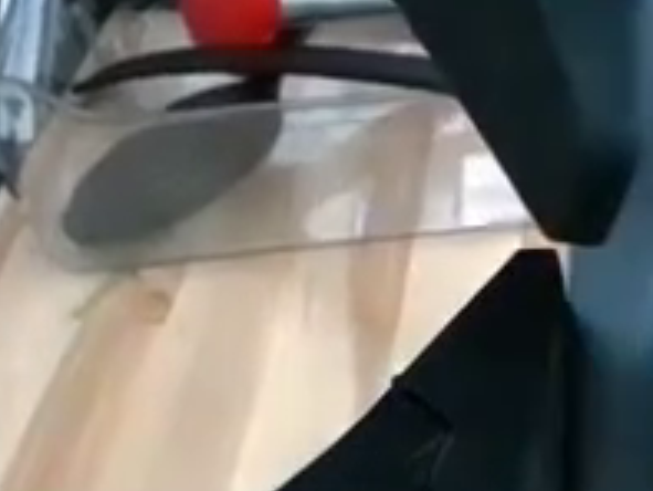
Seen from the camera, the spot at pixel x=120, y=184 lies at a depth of 45.0 cm.
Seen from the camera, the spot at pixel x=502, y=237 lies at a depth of 44.9 cm.
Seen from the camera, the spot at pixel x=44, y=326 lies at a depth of 44.8 cm.
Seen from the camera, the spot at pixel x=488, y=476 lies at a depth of 6.5 cm.
